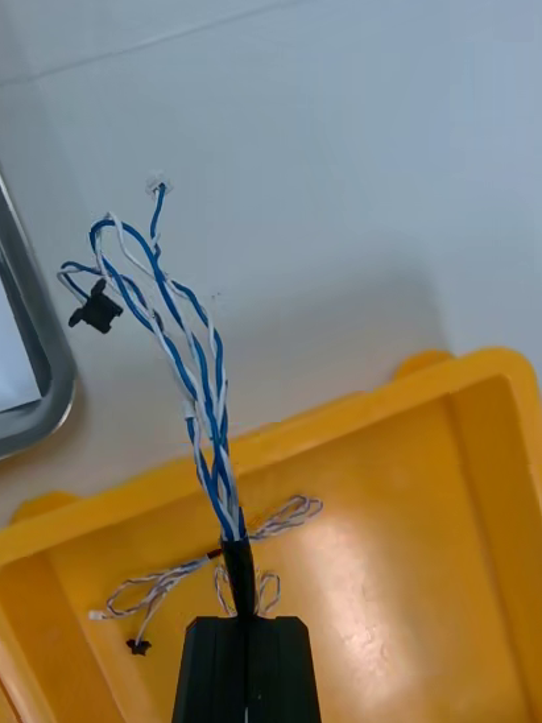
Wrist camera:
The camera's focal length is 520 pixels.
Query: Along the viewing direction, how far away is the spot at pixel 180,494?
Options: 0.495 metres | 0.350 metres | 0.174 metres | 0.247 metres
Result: 0.247 metres
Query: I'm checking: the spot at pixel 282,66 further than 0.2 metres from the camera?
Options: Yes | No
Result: Yes
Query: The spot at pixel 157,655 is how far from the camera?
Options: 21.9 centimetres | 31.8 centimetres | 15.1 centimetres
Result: 31.8 centimetres
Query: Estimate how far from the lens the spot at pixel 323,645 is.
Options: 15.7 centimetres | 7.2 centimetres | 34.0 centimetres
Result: 34.0 centimetres
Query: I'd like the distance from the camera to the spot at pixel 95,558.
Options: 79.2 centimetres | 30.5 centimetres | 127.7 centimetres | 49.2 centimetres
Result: 30.5 centimetres
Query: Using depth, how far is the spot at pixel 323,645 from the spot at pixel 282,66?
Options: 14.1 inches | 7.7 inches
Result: 14.1 inches
